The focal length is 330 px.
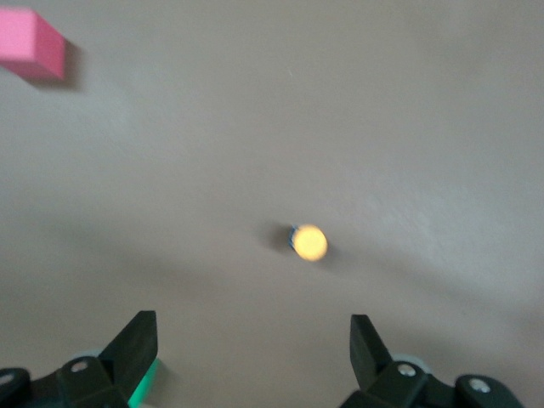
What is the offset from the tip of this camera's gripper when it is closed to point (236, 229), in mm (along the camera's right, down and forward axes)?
(-42, -32, 295)

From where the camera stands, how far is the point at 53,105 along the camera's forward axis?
0.451 meters

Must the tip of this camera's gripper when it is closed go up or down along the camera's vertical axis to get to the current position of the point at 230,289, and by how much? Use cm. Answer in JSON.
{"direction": "down", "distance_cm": 5.1}

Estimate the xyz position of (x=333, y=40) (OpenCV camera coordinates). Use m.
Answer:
(0.084, -0.238, 0.466)

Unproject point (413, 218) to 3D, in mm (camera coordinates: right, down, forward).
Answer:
(197, 16, 467)

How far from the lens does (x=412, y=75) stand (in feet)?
1.538

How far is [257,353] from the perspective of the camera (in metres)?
0.458

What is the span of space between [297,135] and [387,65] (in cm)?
16.5

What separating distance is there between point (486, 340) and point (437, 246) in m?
0.153

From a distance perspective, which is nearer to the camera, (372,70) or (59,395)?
(59,395)

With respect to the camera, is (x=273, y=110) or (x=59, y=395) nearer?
(x=59, y=395)

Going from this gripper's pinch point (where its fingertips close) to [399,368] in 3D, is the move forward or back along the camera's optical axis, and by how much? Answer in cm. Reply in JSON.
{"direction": "back", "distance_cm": 5.9}

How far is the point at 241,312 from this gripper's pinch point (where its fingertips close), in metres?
0.307

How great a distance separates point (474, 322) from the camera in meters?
0.469

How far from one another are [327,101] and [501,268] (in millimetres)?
346

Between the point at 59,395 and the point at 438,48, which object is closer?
the point at 59,395

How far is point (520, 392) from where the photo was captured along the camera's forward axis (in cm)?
47.0

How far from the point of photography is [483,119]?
1.547ft

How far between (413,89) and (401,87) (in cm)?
1.8

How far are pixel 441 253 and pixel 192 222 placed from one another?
355mm

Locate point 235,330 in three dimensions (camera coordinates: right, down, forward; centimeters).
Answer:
(-5.4, 17.0, 45.7)

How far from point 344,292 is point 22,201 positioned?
0.464 metres

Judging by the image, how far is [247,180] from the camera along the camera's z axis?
46.0 centimetres

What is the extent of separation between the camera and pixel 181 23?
45.9cm

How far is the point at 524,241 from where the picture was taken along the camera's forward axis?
18.59 inches
